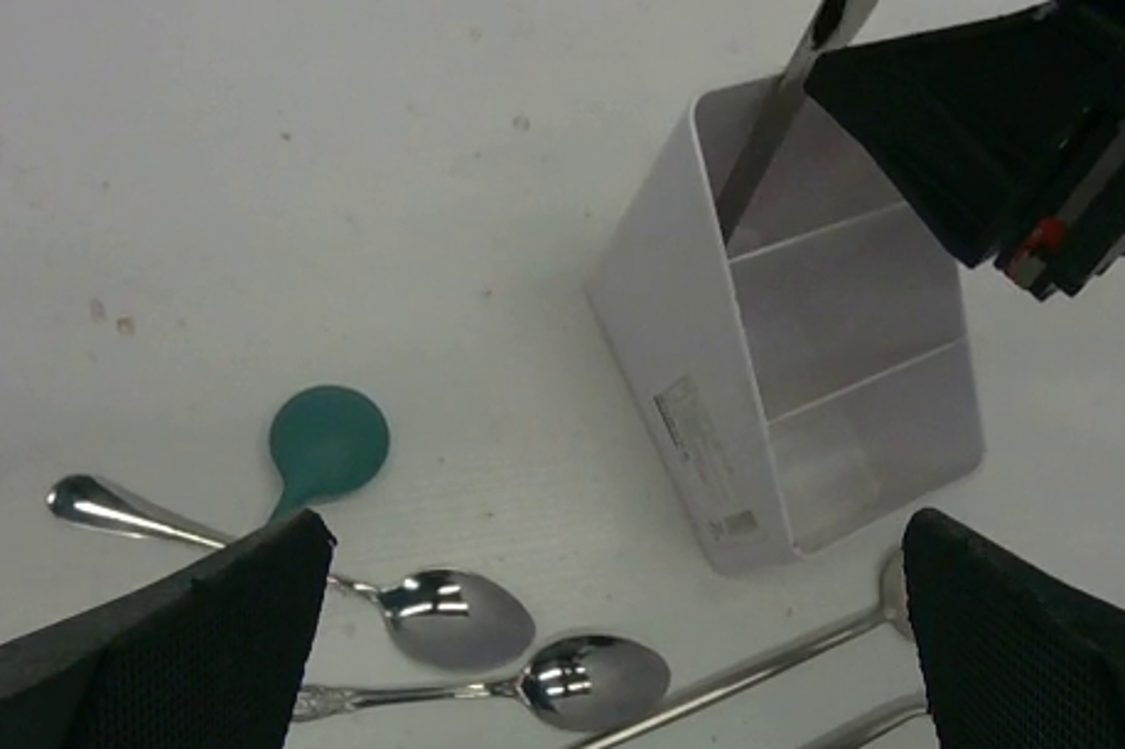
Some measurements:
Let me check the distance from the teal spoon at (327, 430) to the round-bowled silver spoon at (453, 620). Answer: 83 millimeters.
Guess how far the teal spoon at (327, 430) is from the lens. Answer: 350 millimeters.
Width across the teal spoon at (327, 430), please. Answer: 41 millimeters.
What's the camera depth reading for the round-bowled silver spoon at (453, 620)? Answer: 342 millimeters.
